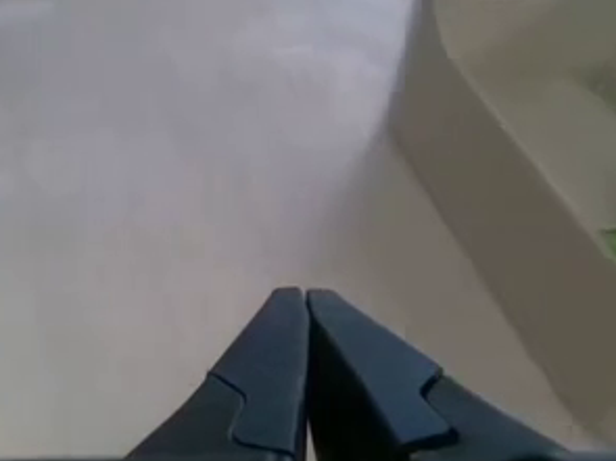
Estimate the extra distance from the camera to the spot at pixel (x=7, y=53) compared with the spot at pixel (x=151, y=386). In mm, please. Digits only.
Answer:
80
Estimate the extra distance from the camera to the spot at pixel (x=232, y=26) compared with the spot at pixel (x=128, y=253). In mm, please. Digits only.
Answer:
100
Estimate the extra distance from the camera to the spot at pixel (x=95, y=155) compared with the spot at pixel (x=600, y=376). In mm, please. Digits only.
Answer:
44
